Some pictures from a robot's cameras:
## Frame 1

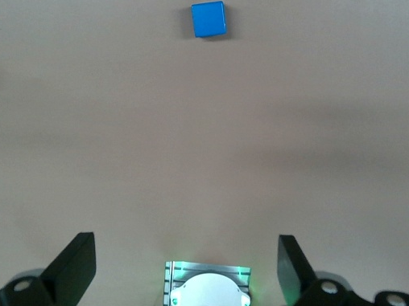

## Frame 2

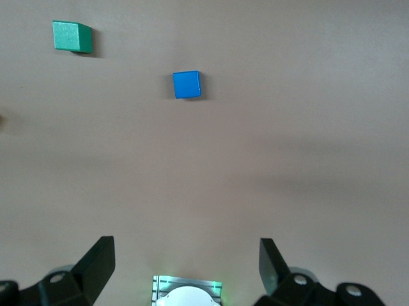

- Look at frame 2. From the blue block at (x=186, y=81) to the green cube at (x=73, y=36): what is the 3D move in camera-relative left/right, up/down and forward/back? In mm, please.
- left by 211 millimetres, up by 78 millimetres, back by 22 millimetres
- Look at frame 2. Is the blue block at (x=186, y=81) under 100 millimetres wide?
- yes
